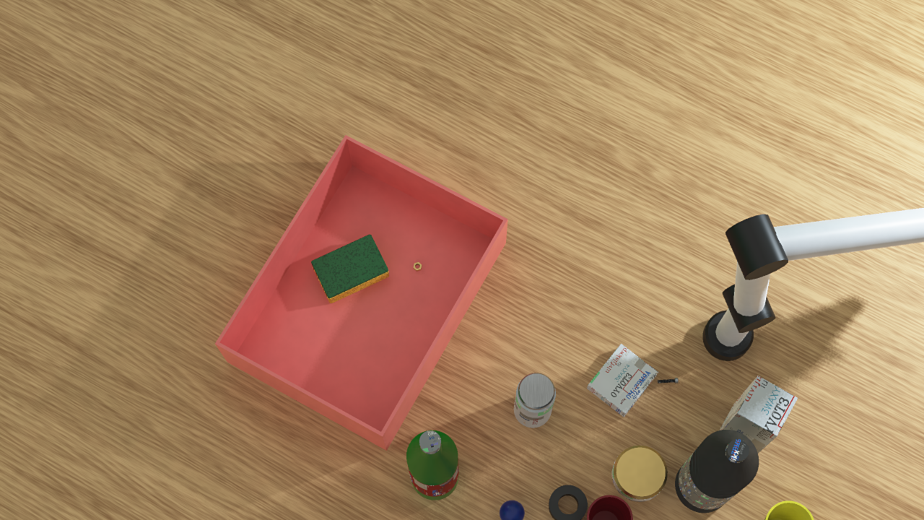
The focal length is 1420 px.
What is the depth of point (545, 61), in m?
2.48
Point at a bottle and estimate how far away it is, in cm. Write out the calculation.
Position in the image: (433, 464)
Edge pixels: (408, 465), (458, 465)
Span in pixels = 458 - 408 = 50 px
Physical span ~ 7.3 cm
Depth = focal length * physical span / span in pixels = 1420 * 7.3 / 50 = 207.3 cm
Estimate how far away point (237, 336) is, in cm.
228.5
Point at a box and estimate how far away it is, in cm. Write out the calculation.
Position in the image: (622, 380)
Edge pixels: (605, 402), (639, 358)
Span in pixels = sqrt((639 - 605)**2 + (402 - 358)**2) = 56 px
Physical span ~ 9.1 cm
Depth = focal length * physical span / span in pixels = 1420 * 9.1 / 56 = 230.8 cm
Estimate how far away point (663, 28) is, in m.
2.50
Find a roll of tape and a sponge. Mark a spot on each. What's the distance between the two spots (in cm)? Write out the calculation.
Roll of tape: pixel (570, 492), depth ~ 223.4 cm
Sponge: pixel (350, 269), depth ~ 232.7 cm
Gap across the image ~ 49.8 cm
Depth gap = 232.7 - 223.4 = 9.3 cm
Straight-line distance = sqrt(gap across the image**2 + depth gap**2) = sqrt(49.8**2 + 9.3**2) = 50.7 cm
